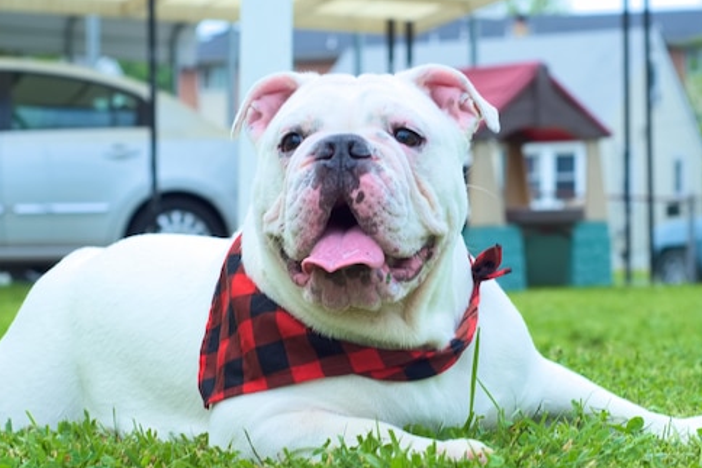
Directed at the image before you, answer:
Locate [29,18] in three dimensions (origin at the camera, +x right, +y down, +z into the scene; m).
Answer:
(-4.34, -2.92, 17.23)

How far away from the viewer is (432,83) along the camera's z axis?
340cm

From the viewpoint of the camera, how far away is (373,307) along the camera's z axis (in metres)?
3.00

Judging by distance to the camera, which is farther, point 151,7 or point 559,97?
point 559,97

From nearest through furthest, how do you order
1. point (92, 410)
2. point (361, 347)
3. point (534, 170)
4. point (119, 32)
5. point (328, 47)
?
point (361, 347) → point (92, 410) → point (119, 32) → point (534, 170) → point (328, 47)

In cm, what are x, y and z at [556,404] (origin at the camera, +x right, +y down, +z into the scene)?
(57, 47, 350)

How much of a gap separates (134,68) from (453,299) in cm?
5559

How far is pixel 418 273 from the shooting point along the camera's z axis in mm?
3053

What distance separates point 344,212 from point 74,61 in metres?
17.0

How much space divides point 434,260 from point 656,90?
38.5m

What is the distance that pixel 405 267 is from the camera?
9.89ft

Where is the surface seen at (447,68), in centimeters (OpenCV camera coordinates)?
(25, -44, 335)

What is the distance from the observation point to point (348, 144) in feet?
9.59

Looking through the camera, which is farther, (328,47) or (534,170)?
(328,47)

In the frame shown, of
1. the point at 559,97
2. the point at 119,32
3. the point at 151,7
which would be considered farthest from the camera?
the point at 119,32

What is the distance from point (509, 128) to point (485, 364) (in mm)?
9486

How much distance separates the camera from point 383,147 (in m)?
2.98

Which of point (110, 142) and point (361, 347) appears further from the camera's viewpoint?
point (110, 142)

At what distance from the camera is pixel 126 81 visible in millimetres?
11184

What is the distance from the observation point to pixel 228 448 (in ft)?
10.3

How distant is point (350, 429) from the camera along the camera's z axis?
3.00 metres

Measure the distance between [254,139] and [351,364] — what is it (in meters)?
0.72

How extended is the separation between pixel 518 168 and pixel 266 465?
440 inches
